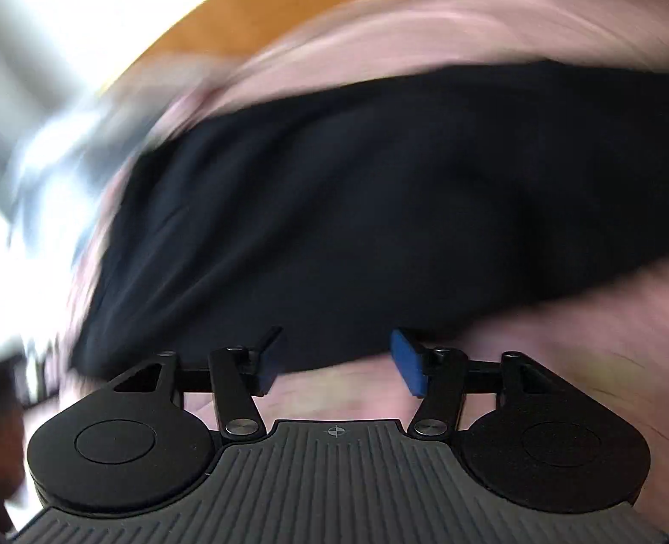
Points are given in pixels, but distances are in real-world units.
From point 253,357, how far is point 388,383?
9.1 centimetres

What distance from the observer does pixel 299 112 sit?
318 millimetres

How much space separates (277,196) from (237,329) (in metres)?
0.116

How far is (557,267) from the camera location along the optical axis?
145 millimetres

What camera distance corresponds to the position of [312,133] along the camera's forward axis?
0.292 metres

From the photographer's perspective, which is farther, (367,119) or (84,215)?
(84,215)

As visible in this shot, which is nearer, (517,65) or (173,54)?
(517,65)

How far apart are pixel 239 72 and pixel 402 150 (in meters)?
0.467

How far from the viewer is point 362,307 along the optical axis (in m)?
0.187

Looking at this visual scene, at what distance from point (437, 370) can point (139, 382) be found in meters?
0.084

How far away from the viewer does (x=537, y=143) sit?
18.3cm

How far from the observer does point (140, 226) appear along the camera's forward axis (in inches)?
14.66

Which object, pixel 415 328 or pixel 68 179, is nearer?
pixel 415 328

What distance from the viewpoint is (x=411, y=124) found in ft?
0.790

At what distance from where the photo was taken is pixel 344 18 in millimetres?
414

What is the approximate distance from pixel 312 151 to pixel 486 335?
0.699 feet

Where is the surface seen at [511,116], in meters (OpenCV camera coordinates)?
(0.140, -0.122, 0.205)

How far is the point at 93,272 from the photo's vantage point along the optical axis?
409 mm

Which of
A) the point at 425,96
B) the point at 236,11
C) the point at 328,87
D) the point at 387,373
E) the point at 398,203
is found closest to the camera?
the point at 387,373

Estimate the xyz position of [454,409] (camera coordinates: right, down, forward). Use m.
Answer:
(0.026, 0.031, 0.063)

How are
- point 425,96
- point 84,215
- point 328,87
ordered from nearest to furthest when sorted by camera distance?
point 425,96, point 328,87, point 84,215

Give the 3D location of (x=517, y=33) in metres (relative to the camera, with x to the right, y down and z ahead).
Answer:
(0.233, -0.302, 0.274)

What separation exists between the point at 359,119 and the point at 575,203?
0.645 feet
